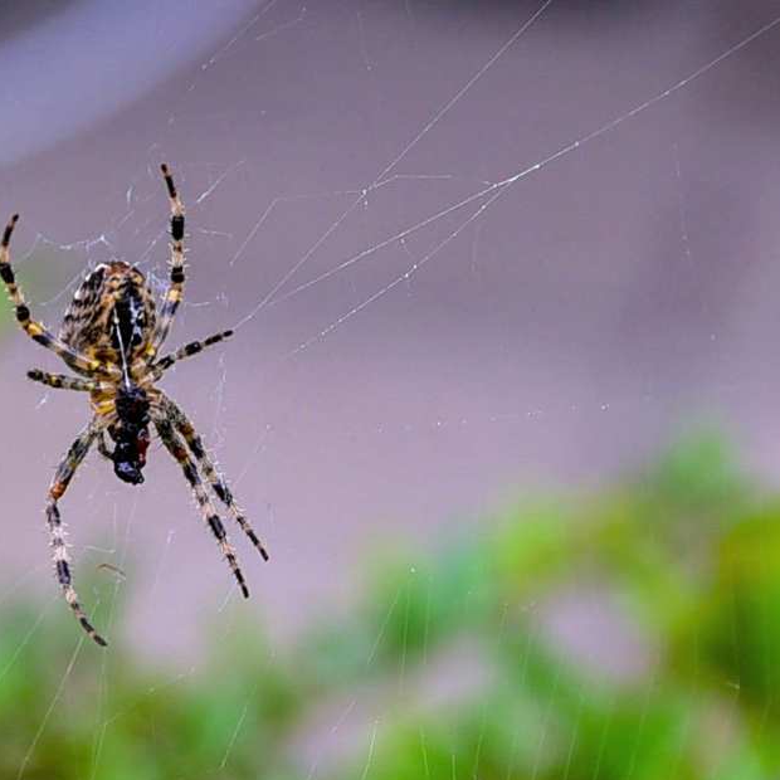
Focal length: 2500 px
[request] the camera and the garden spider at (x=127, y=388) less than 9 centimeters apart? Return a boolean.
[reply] false
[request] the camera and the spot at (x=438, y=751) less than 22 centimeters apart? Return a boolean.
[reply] true
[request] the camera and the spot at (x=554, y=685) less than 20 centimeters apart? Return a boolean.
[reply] true
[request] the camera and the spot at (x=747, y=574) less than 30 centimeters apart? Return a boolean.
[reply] true
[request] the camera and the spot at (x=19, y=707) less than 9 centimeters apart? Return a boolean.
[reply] false
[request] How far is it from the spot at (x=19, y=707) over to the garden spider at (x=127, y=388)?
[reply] Just about 1.9 inches.
